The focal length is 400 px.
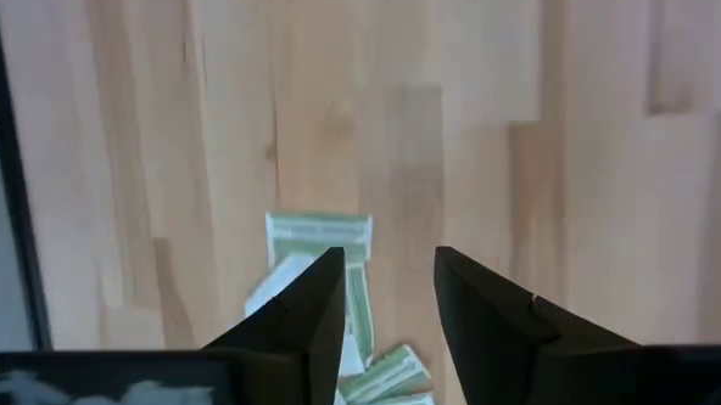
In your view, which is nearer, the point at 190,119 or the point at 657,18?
the point at 657,18

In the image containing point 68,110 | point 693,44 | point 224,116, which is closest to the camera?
point 693,44

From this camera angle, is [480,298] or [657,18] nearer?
[480,298]

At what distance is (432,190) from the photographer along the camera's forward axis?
0.196 meters

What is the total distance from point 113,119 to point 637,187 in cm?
28.2

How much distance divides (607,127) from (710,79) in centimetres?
4.1

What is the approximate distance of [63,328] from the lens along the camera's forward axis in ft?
0.896

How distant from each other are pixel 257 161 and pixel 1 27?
193 mm

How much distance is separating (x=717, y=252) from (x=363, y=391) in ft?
0.596

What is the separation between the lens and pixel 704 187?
6.59 inches

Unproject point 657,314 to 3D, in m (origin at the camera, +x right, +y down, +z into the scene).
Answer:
(0.136, 0.051, 0.179)

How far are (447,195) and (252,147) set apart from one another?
0.351 feet

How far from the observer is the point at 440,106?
0.620ft

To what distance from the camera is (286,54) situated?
0.204 metres

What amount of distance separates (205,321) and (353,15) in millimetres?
195

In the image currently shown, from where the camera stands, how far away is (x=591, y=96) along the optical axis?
173 mm

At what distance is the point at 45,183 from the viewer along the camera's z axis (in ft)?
0.845

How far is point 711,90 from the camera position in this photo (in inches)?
6.37

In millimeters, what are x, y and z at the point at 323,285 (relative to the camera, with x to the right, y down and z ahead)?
(-8, 17, 81)

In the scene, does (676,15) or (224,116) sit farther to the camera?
(224,116)

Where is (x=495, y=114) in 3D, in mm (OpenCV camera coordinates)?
(62, -41, 184)

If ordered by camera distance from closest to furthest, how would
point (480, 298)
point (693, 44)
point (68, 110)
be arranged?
1. point (480, 298)
2. point (693, 44)
3. point (68, 110)

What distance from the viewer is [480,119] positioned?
0.186 metres
